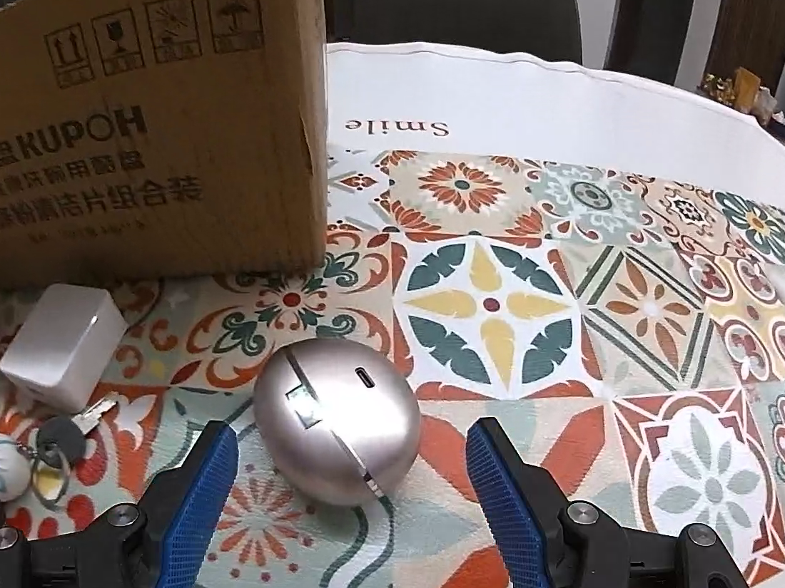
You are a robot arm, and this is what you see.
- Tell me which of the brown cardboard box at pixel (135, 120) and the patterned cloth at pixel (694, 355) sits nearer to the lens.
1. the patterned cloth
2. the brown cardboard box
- 2
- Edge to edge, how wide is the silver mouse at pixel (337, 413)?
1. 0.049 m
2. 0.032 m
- 1
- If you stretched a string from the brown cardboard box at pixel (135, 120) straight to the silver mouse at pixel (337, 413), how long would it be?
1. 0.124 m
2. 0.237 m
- 1
